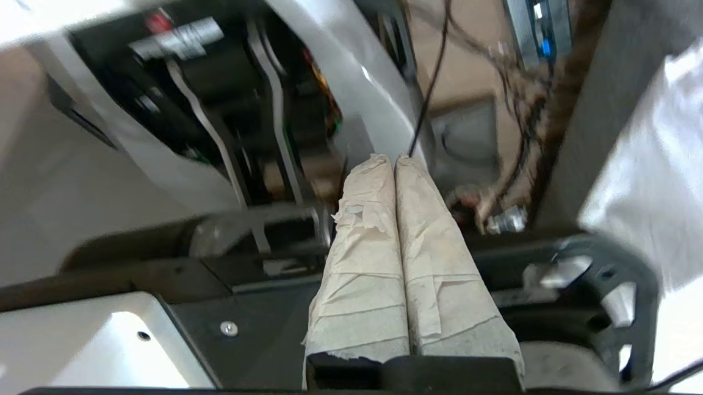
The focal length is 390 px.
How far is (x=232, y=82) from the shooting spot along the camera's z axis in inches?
25.39

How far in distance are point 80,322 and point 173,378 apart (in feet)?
0.26

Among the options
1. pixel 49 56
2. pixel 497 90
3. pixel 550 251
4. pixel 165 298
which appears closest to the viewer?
pixel 550 251

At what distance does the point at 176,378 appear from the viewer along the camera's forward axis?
11.74 inches

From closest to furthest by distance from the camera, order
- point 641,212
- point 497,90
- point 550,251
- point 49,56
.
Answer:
point 550,251 → point 49,56 → point 641,212 → point 497,90

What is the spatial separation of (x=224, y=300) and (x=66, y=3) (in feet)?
1.43

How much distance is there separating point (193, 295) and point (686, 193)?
68.5cm

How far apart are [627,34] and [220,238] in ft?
2.41

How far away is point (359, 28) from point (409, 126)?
178 mm

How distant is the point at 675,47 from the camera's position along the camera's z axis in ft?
1.77

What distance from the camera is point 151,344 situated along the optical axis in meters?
0.29

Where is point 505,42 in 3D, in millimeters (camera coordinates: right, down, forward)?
(333, -333, 829)

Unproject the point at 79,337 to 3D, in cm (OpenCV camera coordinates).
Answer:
(-19.2, 9.9, 28.1)

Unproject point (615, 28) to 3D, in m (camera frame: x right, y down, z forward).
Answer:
(0.481, -0.307, 0.692)

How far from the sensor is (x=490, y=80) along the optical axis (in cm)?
92.1

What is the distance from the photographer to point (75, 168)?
0.86 m

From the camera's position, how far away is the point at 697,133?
521 millimetres

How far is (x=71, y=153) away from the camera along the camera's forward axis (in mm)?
866

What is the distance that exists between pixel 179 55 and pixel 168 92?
0.10 metres

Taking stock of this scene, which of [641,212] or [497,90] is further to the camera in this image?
[497,90]

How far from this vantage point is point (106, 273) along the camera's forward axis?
12.74 inches

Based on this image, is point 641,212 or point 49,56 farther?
point 641,212

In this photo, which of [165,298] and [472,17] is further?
[472,17]
